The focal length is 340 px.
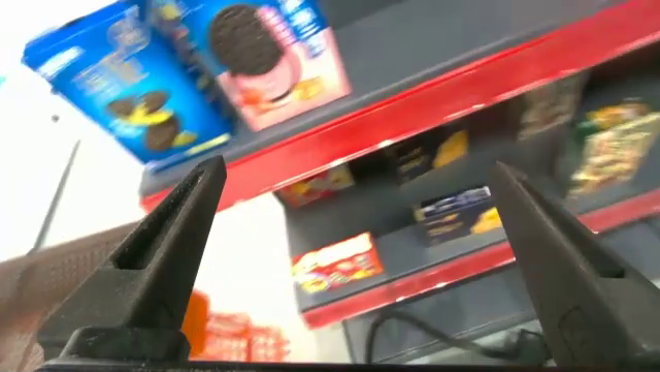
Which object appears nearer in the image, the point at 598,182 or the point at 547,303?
the point at 547,303

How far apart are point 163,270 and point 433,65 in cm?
23.7

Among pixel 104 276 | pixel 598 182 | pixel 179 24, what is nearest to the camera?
pixel 104 276

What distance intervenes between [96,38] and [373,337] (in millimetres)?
844

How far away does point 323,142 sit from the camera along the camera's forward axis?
0.842 feet

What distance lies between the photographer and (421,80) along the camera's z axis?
0.250 metres

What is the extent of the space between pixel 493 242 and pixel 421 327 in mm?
361

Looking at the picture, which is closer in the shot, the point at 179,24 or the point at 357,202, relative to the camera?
the point at 179,24

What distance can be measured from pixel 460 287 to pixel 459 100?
28.60 inches

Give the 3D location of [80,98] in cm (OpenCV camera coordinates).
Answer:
(-16.1, -5.9, 21.8)

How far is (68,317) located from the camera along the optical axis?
6.6 centimetres

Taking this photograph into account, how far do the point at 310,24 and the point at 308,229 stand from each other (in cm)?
49.1

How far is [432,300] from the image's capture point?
86.6 centimetres

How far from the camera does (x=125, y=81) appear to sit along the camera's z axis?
0.214 meters

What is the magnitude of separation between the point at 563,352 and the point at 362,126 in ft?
0.639

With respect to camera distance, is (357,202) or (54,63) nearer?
(54,63)

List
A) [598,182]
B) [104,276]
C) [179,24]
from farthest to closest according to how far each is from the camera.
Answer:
[598,182] > [179,24] > [104,276]

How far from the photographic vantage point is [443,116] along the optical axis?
258mm

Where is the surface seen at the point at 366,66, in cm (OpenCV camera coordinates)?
(3.0, -9.9, 27.3)

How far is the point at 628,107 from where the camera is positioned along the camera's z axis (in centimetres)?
47.0

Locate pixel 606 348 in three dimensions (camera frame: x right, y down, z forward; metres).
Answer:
(0.057, 0.033, 0.069)

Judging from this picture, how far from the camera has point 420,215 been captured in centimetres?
52.4

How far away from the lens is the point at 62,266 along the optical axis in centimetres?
36.5
